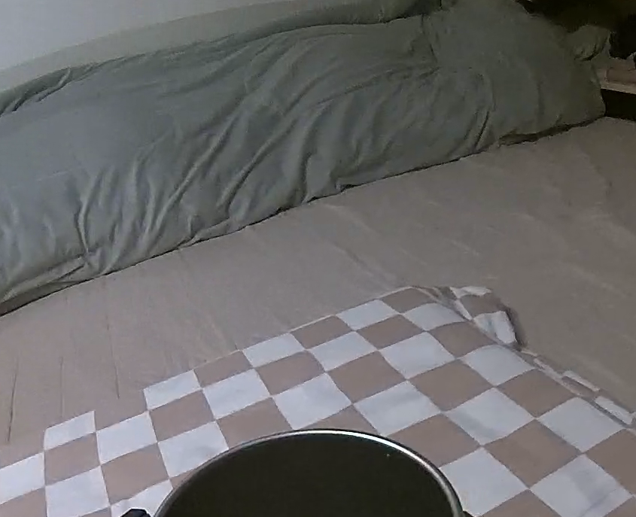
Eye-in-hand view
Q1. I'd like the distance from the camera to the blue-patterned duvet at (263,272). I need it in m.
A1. Not found.

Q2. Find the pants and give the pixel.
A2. Not in frame.

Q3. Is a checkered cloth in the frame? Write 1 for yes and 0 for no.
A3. 1

